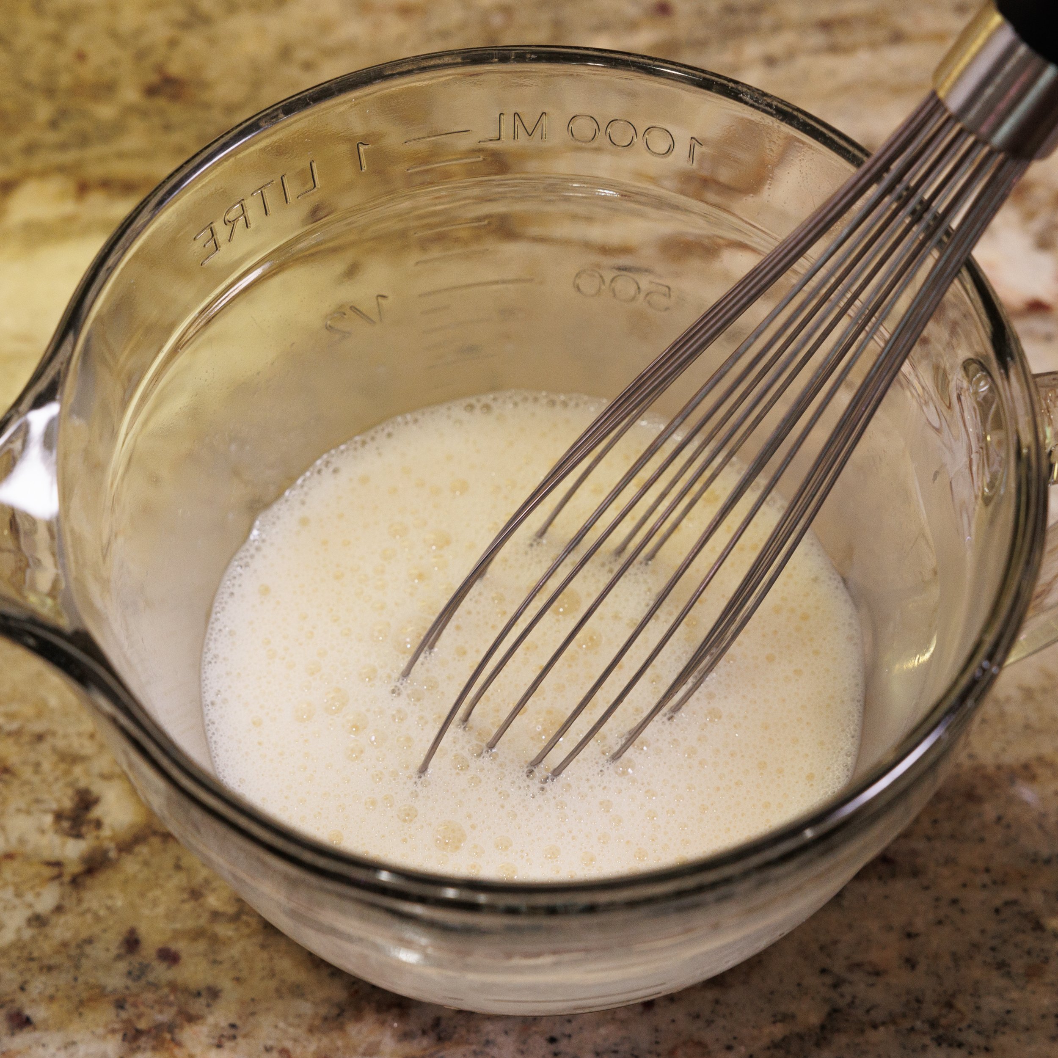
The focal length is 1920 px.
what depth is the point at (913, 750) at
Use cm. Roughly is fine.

Roughly 31 cm.

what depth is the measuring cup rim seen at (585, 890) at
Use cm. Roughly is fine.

Roughly 29 cm.

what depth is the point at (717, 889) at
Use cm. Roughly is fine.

Roughly 29 cm.

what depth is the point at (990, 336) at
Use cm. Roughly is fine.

Roughly 34 cm.

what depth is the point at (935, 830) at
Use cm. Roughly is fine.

Roughly 40 cm.

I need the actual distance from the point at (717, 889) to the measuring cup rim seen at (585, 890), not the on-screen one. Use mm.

Roughly 20 mm.

